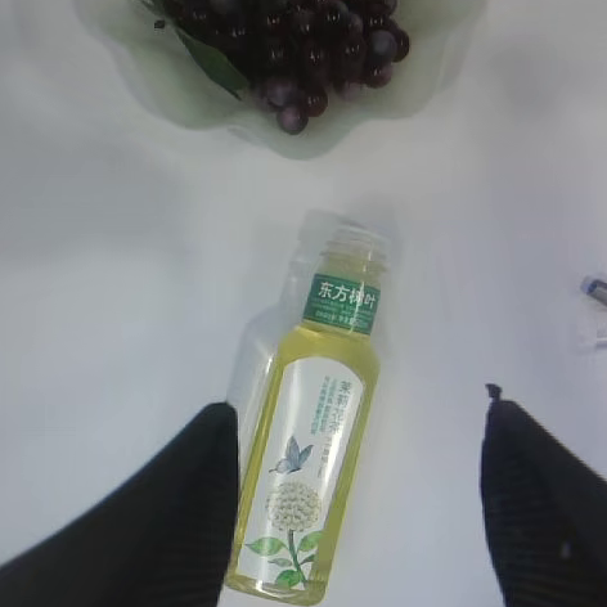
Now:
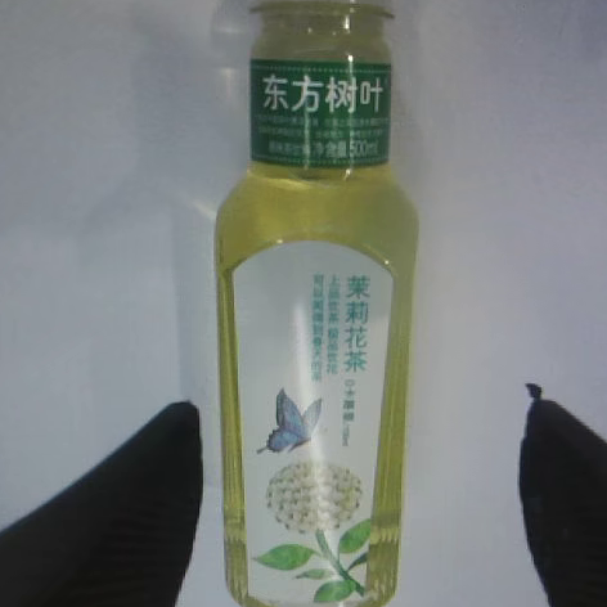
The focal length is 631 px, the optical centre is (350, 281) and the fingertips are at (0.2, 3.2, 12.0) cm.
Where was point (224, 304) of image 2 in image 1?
[275, 382]
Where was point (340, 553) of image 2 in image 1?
[298, 550]
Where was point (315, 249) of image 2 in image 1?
[329, 363]
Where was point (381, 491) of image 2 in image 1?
[330, 517]
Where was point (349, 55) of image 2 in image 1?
[362, 281]
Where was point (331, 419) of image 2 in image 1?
[314, 459]
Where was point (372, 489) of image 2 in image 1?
[326, 510]
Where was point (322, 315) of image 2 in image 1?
[324, 397]
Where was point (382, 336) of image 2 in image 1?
[351, 417]
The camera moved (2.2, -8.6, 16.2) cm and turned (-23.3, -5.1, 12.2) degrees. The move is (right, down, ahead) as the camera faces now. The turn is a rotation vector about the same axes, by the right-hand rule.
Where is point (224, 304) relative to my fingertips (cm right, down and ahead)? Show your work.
Same point in image 1: (275, 382)
Lens distortion: small
Corrected for the turn = (275, 382) rotated by (23.3, 5.1, -12.2) degrees = (327, 131)
Parallax in y = 131 - 304 = -173 px
Pixels from centre = 131 - 281 = -150 px
Depth = (focal length * move down - pixels from centre * move ahead) / parallax = (631 * (-8.6) - (-150) * 16.2) / (-173) = (-5426.6 - (-2430)) / (-173) = -2996.6 / (-173) = 17.3 cm
Right of the camera = (x - centre x) * depth / focal length = (224 - 350) * 17.3 / 631 = -3.5 cm
Down from the camera = (y - centre y) * depth / focal length = (304 - 281) * 17.3 / 631 = 0.6 cm
Offset = (right, down, depth) - fingertips = (-3.5, 0.6, 17.3) - (0.2, 3.2, 12.0) = (-3.7, -2.6, 5.3) cm
Would closing now pinch that exact spot? no
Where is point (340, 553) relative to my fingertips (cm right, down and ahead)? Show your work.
Same point in image 1: (298, 550)
Lens distortion: small
Corrected for the turn = (298, 550) rotated by (23.3, 5.1, -12.2) degrees = (384, 279)
Parallax in y = 279 - 553 = -274 px
Pixels from centre = 279 - 281 = -2 px
Depth = (focal length * move down - pixels from centre * move ahead) / parallax = (631 * (-8.6) - (-2) * 16.2) / (-274) = (-5426.6 - (-32.4)) / (-274) = -5394.2 / (-274) = 19.7 cm
Right of the camera = (x - centre x) * depth / focal length = (340 - 350) * 19.7 / 631 = -0.3 cm
Down from the camera = (y - centre y) * depth / focal length = (553 - 281) * 19.7 / 631 = 8.5 cm
Offset = (right, down, depth) - fingertips = (-0.3, 8.5, 19.7) - (0.2, 3.2, 12.0) = (-0.5, 5.3, 7.7) cm
Would closing now pinch that exact spot? no
